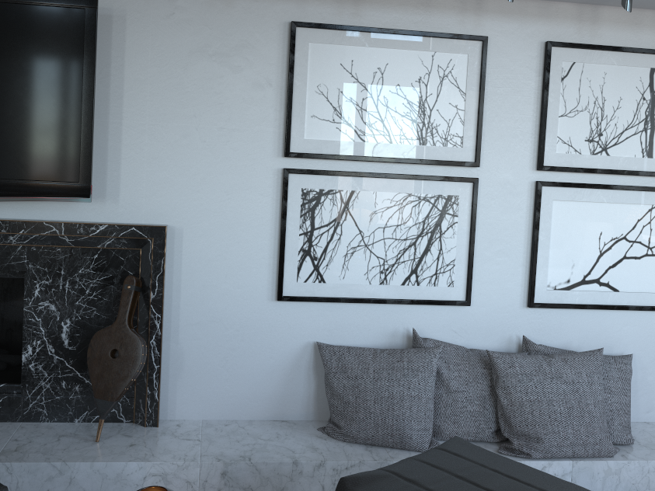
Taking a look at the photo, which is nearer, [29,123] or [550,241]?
[29,123]

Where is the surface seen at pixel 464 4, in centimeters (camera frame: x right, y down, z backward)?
(55, -96, -271)

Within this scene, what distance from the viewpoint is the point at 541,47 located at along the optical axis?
2786 mm

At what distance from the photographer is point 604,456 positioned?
2.63 meters

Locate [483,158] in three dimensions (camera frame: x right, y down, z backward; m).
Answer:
(0.63, -0.36, -2.80)

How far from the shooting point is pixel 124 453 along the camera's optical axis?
2394mm

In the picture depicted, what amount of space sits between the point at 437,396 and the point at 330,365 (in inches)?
16.8

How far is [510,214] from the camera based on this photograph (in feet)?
9.35

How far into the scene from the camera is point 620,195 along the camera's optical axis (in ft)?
9.51

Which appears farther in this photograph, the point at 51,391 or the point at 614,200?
the point at 614,200

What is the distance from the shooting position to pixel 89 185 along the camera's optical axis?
2443 mm

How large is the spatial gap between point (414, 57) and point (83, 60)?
1.25m

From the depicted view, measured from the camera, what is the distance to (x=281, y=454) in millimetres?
2470

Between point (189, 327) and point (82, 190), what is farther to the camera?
point (189, 327)

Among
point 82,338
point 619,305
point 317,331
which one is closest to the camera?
point 82,338

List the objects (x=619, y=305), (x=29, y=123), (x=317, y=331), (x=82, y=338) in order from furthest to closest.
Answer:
(x=619, y=305)
(x=317, y=331)
(x=82, y=338)
(x=29, y=123)

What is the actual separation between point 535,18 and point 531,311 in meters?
1.20

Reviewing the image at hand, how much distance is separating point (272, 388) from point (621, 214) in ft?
5.28

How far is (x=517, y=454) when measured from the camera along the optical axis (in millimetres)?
2582

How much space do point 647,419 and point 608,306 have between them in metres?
0.54

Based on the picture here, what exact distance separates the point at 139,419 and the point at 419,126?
61.9 inches

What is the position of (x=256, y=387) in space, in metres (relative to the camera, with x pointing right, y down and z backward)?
(-0.28, 0.56, -2.76)

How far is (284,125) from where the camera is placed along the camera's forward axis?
2655mm
